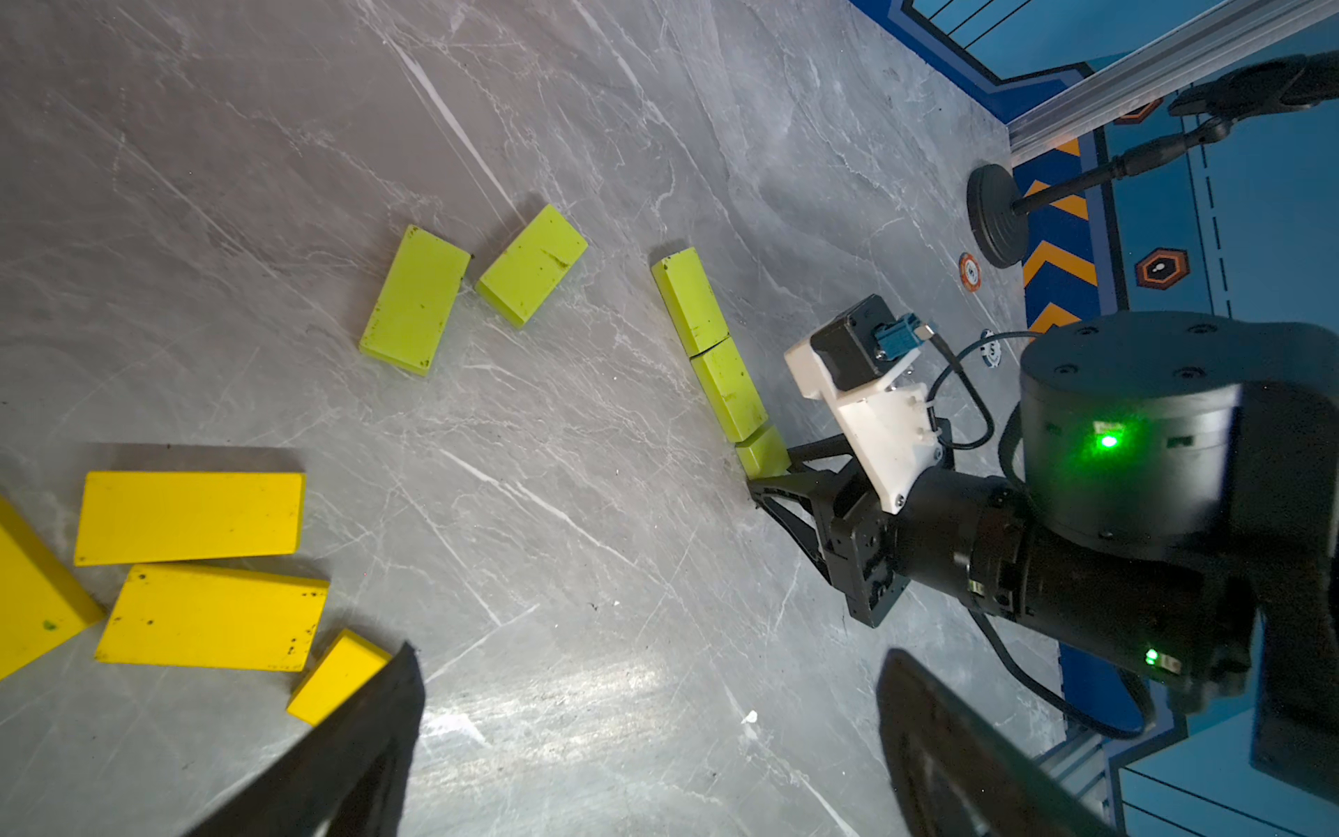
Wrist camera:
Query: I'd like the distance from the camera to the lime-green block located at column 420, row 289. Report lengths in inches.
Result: 8.6
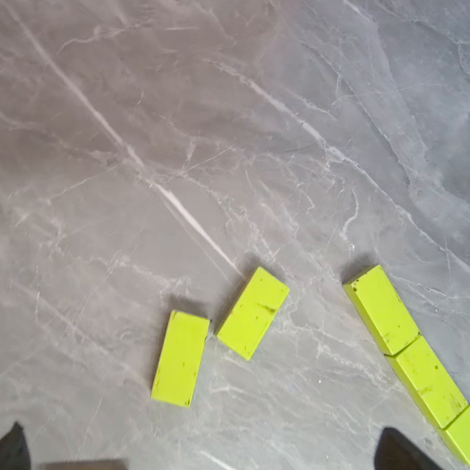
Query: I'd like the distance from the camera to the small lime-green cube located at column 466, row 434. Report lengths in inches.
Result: 10.6
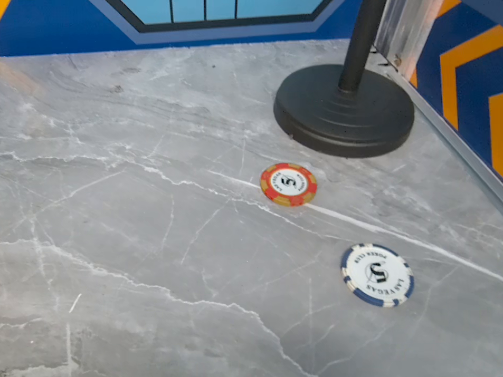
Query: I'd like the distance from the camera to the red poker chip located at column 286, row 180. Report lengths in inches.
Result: 10.2
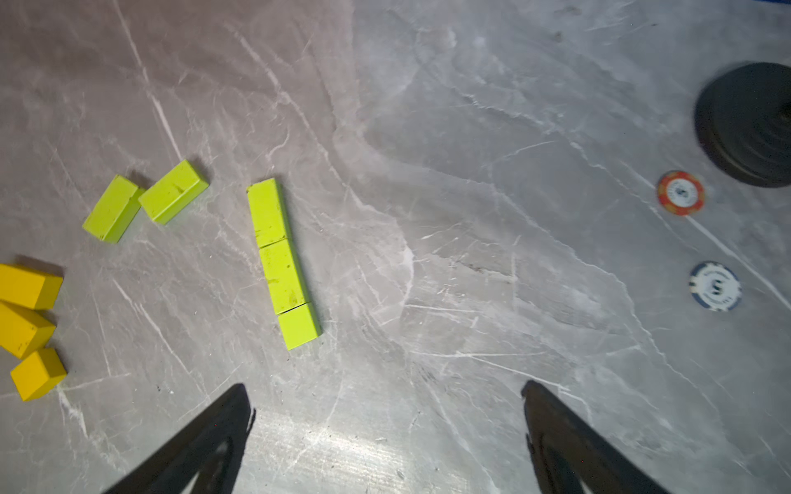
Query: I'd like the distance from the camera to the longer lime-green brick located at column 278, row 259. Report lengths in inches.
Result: 10.4
